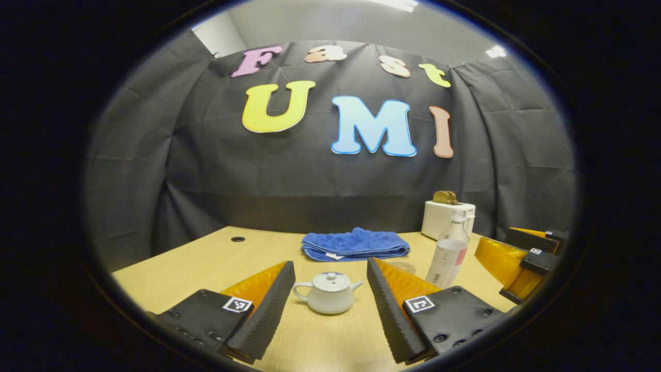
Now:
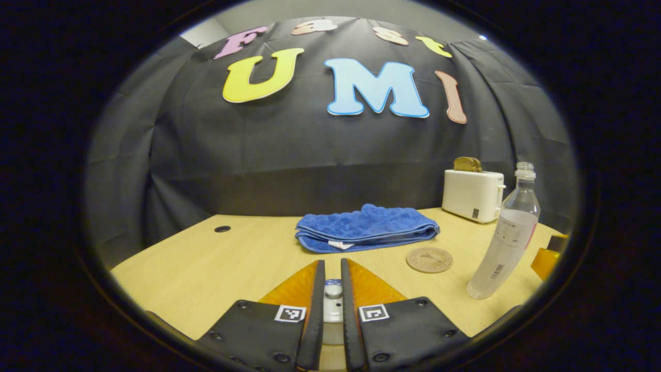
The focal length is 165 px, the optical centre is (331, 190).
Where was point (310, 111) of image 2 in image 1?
[317, 147]
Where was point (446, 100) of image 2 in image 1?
[435, 136]
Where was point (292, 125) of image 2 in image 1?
[301, 159]
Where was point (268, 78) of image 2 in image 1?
[283, 112]
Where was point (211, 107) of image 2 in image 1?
[232, 131]
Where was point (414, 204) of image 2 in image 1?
[397, 229]
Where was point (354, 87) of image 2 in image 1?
[355, 127]
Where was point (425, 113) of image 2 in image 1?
[413, 152]
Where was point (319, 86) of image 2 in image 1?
[326, 123]
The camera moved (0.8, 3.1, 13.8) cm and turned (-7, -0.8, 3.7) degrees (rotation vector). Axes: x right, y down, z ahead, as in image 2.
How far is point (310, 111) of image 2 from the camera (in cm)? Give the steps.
In image 1: (317, 147)
Lens distortion: too large to triangulate
Depth ≈ 50.2 cm
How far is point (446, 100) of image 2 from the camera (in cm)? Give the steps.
In image 1: (435, 136)
Lens distortion: too large to triangulate
Depth ≈ 49.6 cm
